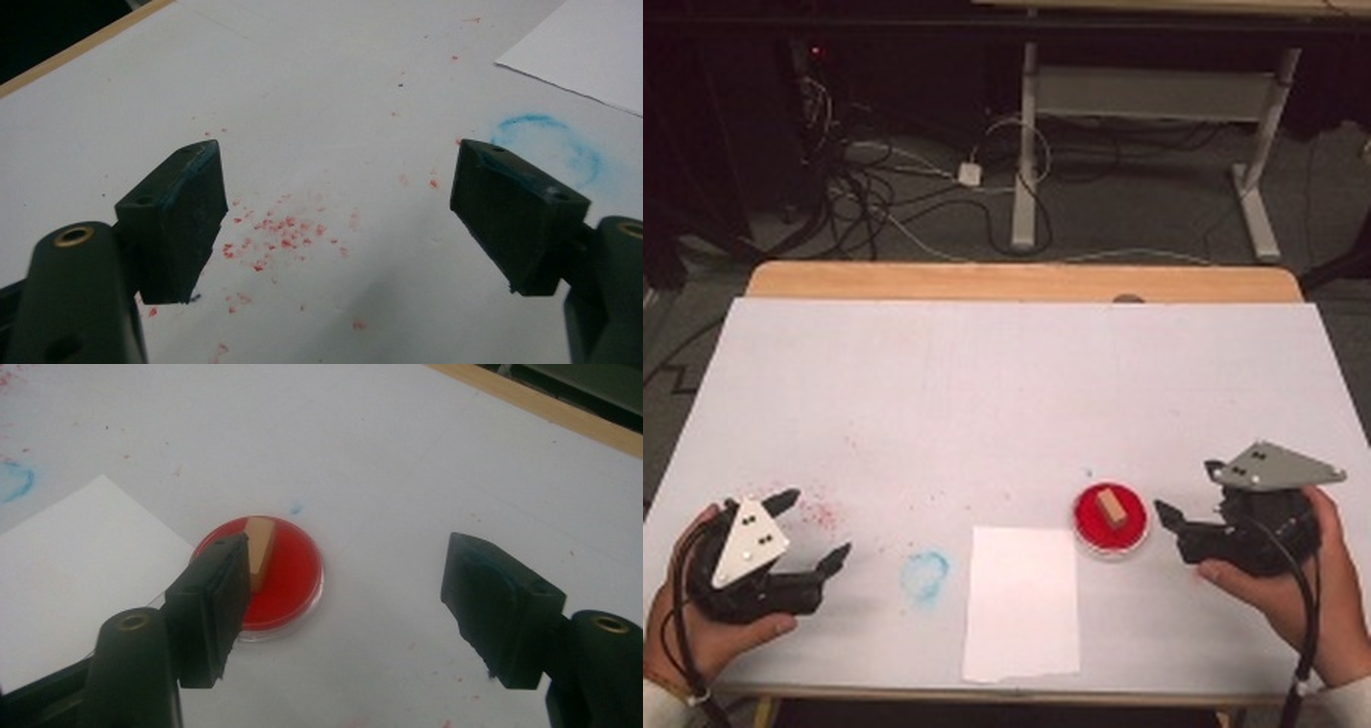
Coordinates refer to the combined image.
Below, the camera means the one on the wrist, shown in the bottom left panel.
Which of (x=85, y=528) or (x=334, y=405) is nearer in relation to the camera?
(x=85, y=528)

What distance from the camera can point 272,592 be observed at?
7.30 inches

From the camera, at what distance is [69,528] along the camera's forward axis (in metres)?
0.212

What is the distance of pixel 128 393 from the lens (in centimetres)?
29.5

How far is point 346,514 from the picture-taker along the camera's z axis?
0.242m

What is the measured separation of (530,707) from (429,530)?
0.406 feet

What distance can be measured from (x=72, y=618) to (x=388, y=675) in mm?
178

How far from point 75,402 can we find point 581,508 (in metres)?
0.440

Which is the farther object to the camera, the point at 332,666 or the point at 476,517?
the point at 476,517

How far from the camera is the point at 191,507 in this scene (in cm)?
23.1

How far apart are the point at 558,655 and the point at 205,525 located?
20.5 centimetres

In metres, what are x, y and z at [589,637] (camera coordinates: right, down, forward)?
(0.052, 0.017, 0.063)

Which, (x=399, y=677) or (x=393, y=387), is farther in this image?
(x=393, y=387)

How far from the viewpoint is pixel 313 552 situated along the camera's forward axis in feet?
0.663

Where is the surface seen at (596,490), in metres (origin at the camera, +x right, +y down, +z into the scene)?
(0.245, -0.050, 0.289)

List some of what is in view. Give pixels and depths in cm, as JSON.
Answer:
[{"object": "tan block", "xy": [261, 549], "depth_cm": 18.0}]

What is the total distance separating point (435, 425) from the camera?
31.6 cm

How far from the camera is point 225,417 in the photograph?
290mm
